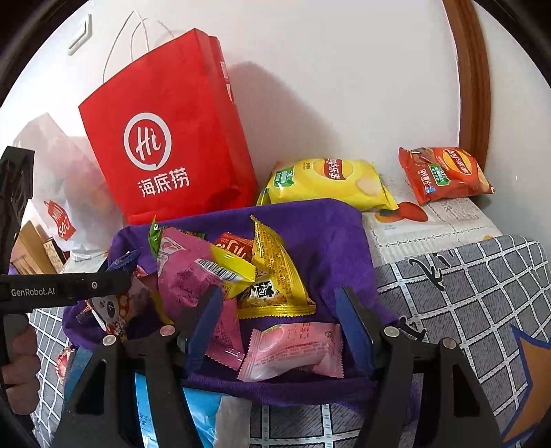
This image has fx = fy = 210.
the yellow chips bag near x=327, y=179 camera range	28 centimetres
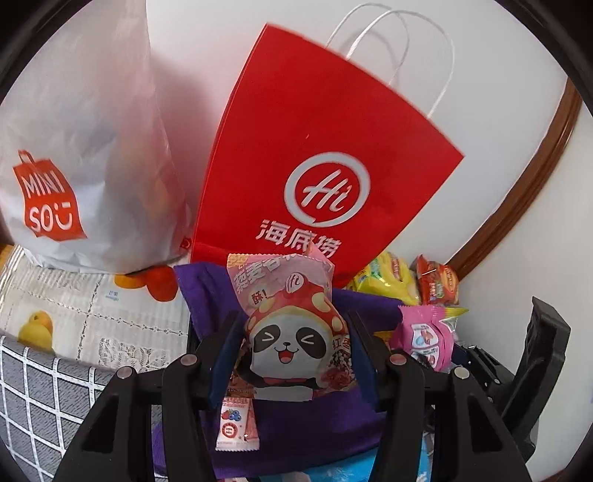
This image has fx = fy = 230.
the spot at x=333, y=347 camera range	10 centimetres
